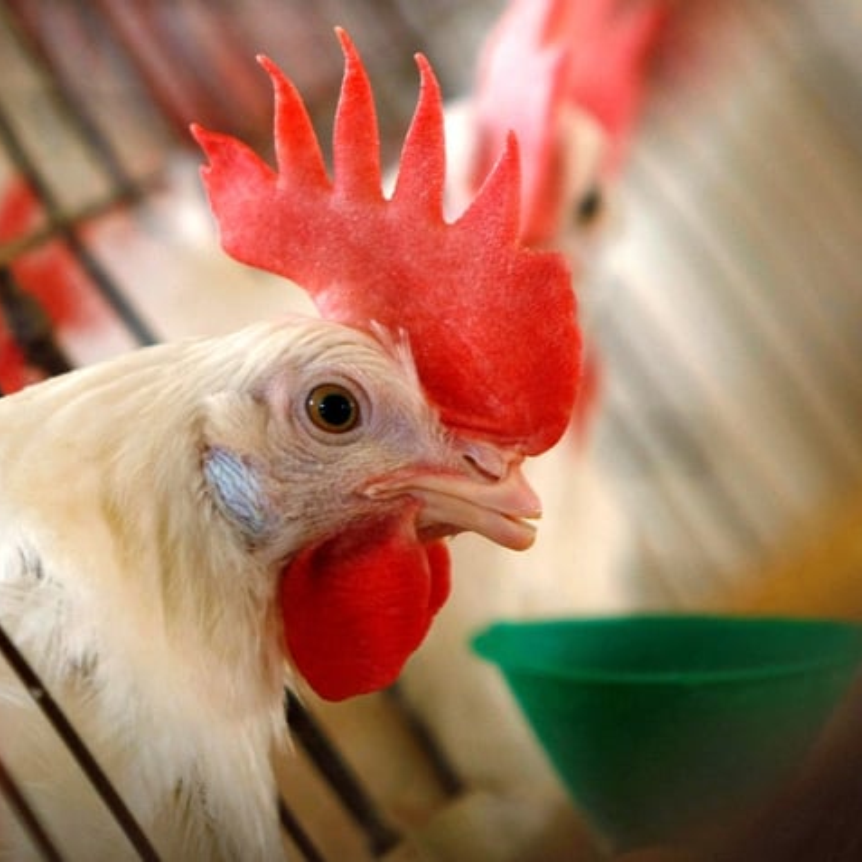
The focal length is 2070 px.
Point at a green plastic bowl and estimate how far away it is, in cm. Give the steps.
Position in the image: (673, 707)
Edge pixels: (528, 718), (839, 696)
Size in the image = √((839 - 528)² + (718 - 696)²) = 312 px
Actual size ≈ 7.5 cm
Distance from the camera = focal length · actual size / size in the image = 2070 · 7.5 / 312 = 49.8 cm
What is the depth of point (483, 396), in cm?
46.6
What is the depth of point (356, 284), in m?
0.473
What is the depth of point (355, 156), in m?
0.470
